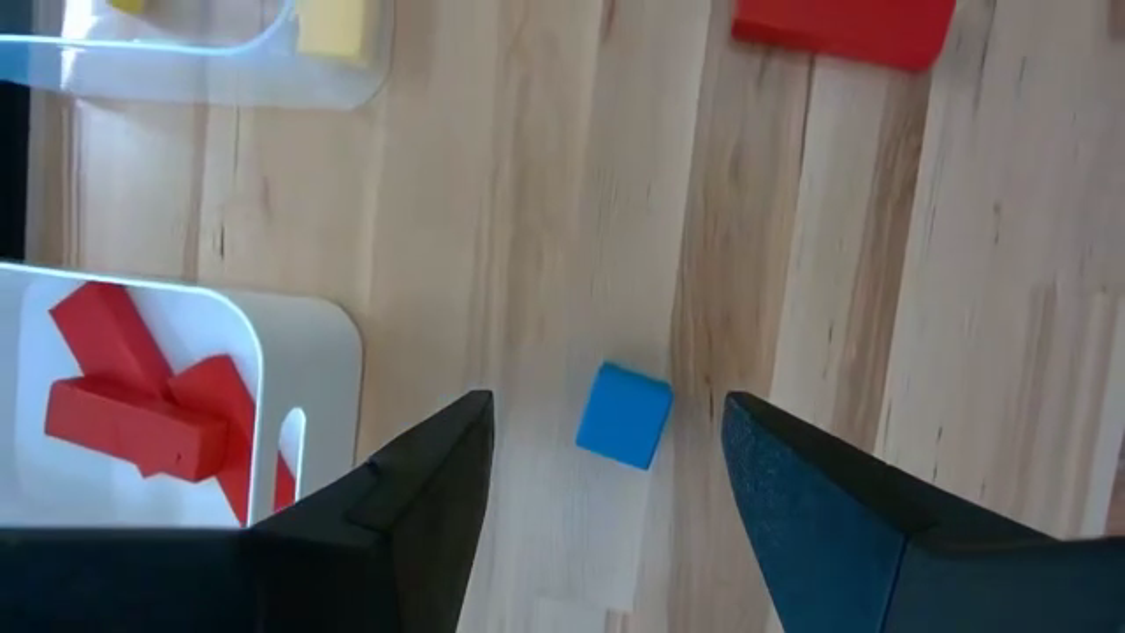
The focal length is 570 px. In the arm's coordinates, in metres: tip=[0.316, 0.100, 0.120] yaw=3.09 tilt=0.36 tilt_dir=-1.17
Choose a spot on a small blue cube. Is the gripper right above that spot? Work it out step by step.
Small blue cube: pixel (626, 412)
Spot straight below the gripper: (643, 357)
Error right in the image ≈ -0.005 m
Error up in the image ≈ -0.018 m
Image right, in the arm's axes = (cos(yaw), sin(yaw)) = (cos(3.09), sin(3.09)) = (-0.999, 0.052)
Image up, in the arm's axes = (-sin(yaw), cos(yaw)) = (-0.052, -0.999)
Move = error right · image right + error up · image up = -0.005 · (-0.999, 0.052) + (-0.018) · (-0.052, -0.999) = (0.006, 0.018) m
New position = tip + move = (0.316, 0.100) + (0.006, 0.018) = (0.322, 0.118) m
Length of the move = √(0.006² + 0.018²) = 0.019 m
Lined up (within 0.02 m)? 0.019 < 0.02, so yes
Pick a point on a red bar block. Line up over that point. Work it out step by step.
Red bar block: pixel (111, 419)
Spot straight below the gripper: (643, 357)
Error right in the image ≈ -0.225 m
Error up in the image ≈ -0.026 m
Image right, in the arm's axes = (cos(yaw), sin(yaw)) = (cos(3.09), sin(3.09)) = (-0.999, 0.052)
Image up, in the arm's axes = (-sin(yaw), cos(yaw)) = (-0.052, -0.999)
Move = error right · image right + error up · image up = -0.225 · (-0.999, 0.052) + (-0.026) · (-0.052, -0.999) = (0.226, 0.014) m
New position = tip + move = (0.316, 0.100) + (0.226, 0.014) = (0.542, 0.114) m
Length of the move = √(0.226² + 0.014²) = 0.226 m
Lined up to begin with (within 0.02 m)? 0.226 ≥ 0.02, so no
